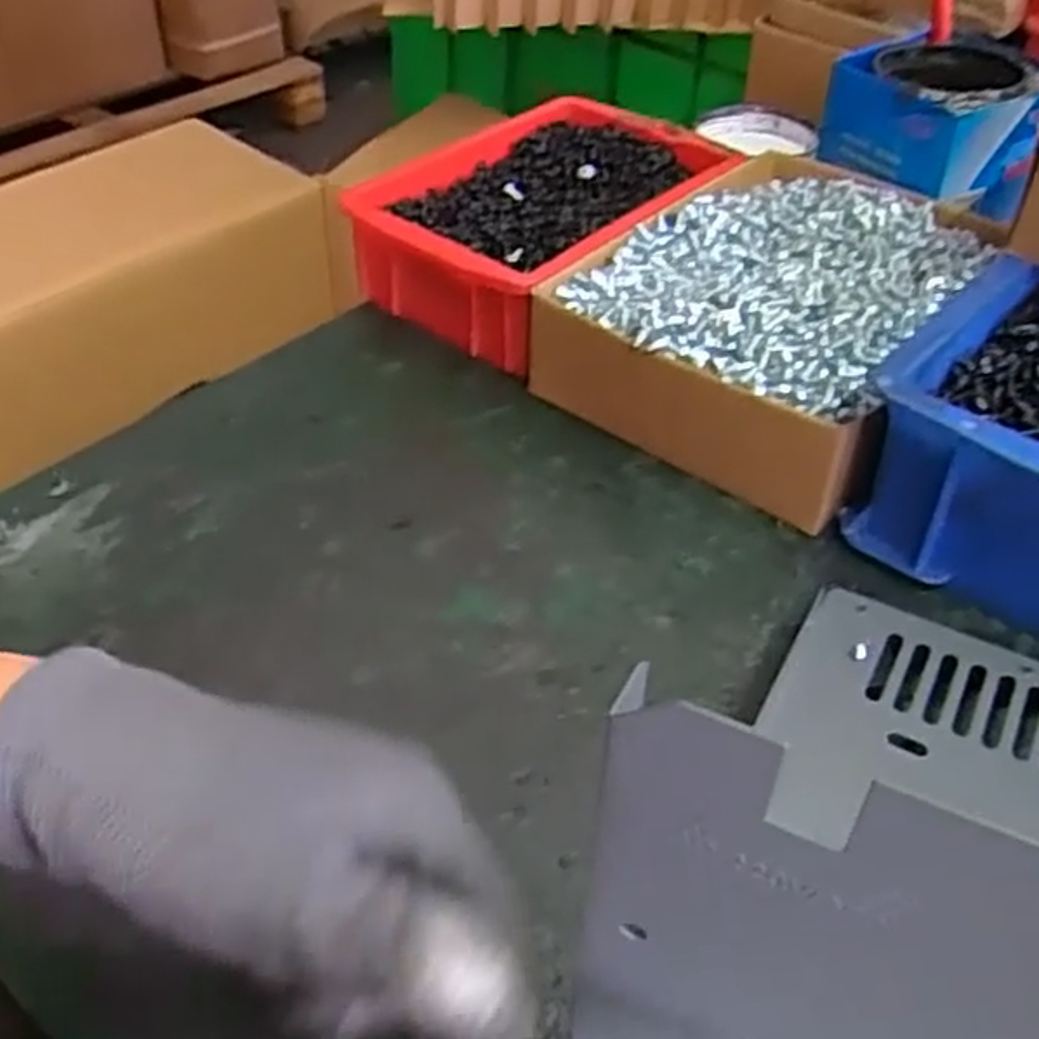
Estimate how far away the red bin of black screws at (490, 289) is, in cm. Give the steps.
Edges: (342, 206), (737, 156)
Physical size ≈ 21.5 cm
Size in the image = √((737 − 342)² + (206 − 156)²) = 398 px
Focal length ≈ 1110 px
Distance from the camera = focal length × physical size / size in the image = 1110 × 21.5 / 398 = 60.0 cm
